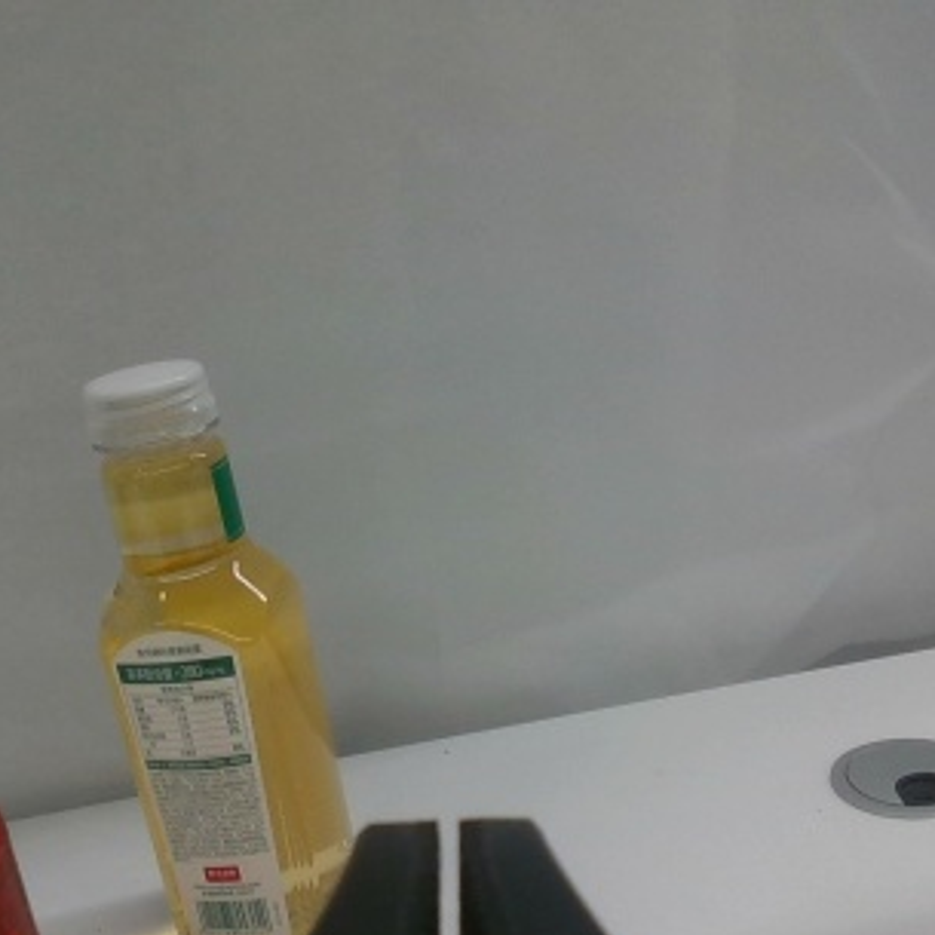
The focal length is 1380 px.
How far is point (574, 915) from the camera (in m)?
0.10
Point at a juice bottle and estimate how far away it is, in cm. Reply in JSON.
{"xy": [206, 721], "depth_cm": 44.1}
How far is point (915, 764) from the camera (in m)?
0.53
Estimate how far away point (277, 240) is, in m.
0.55
